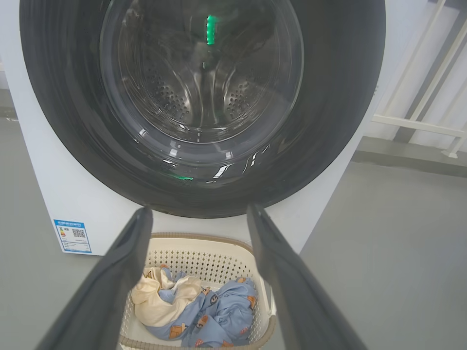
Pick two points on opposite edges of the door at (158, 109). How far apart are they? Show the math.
True size: about 46.9 cm
Edges: (41, 109), (366, 109)
Size in pixels = 366 - 41 = 325 px
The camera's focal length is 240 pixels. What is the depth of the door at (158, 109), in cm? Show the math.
Depth = focal length * true size / size in pixels = 240 * 46.9 / 325 = 34.6 cm
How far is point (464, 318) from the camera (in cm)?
56.6
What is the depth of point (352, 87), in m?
0.323
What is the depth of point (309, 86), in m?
0.342
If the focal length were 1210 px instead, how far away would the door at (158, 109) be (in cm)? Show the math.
Depth = focal length * true size / size in pixels = 1210 * 46.9 / 325 = 174.6 cm
